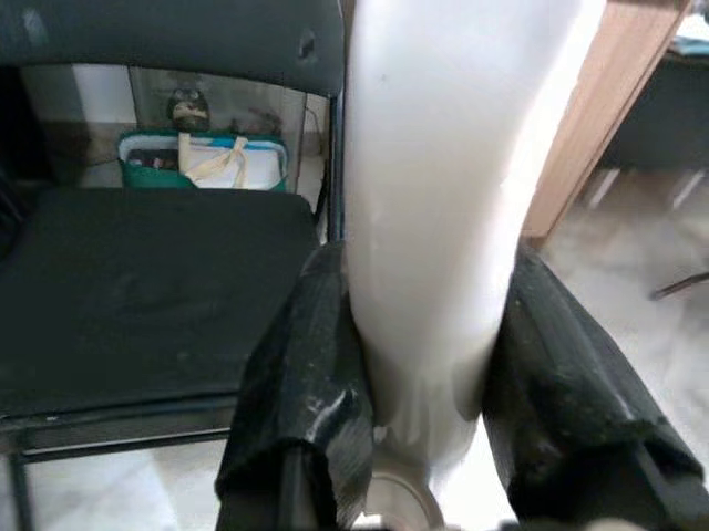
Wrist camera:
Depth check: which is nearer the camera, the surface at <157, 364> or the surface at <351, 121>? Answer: the surface at <351, 121>
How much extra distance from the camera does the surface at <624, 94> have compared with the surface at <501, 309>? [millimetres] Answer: about 934 millimetres
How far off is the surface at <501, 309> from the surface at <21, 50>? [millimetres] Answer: about 590 millimetres
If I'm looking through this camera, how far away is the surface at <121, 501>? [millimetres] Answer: about 712 millimetres
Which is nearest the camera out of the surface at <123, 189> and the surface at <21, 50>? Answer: the surface at <21, 50>
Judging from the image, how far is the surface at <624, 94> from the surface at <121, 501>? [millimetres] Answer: about 1261 millimetres
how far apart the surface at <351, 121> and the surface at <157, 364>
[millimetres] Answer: about 431 millimetres
